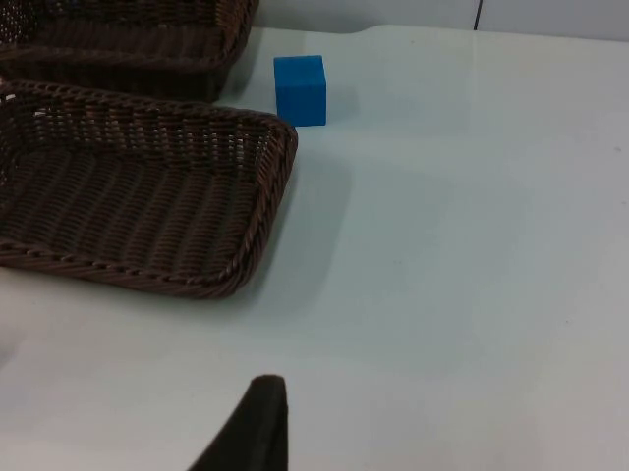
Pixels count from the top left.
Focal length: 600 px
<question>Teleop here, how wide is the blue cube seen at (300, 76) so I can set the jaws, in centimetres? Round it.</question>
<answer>5 cm</answer>
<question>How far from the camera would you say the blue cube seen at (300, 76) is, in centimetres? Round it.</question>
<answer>58 cm</answer>
